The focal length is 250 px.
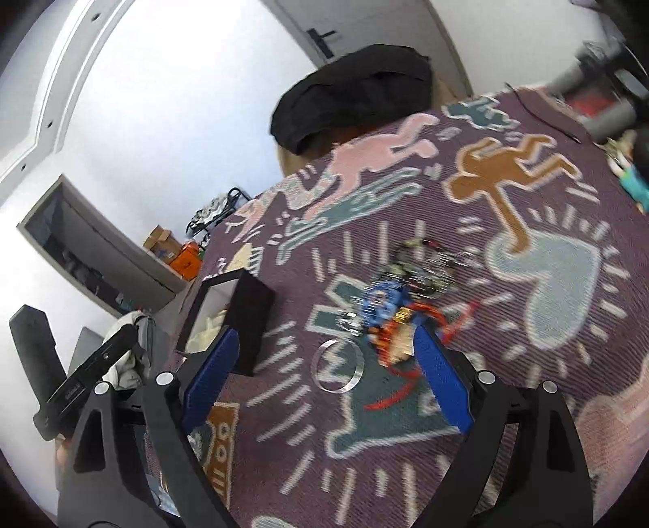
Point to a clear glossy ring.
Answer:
(336,367)

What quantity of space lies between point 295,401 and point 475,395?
0.19m

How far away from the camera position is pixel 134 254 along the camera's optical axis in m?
2.20

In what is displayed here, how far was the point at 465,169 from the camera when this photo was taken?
0.26 metres

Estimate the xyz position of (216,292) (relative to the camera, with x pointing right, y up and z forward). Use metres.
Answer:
(-0.164, -0.048, 0.351)

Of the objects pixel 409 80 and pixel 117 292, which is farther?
pixel 117 292

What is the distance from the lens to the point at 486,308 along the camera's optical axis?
16.4 cm

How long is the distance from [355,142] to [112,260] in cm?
311.4

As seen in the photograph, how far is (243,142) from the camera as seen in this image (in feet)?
5.30

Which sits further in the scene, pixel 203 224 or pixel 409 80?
pixel 203 224

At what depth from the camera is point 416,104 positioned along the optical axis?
1.567 feet

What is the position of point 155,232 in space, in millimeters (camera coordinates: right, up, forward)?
(-1807, 298, 2197)

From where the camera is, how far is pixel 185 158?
1.66m

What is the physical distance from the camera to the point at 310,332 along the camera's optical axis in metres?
0.25

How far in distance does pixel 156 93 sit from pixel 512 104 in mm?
2074

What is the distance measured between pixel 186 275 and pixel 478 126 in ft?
9.56

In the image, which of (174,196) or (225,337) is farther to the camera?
(174,196)

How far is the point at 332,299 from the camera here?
0.26 meters
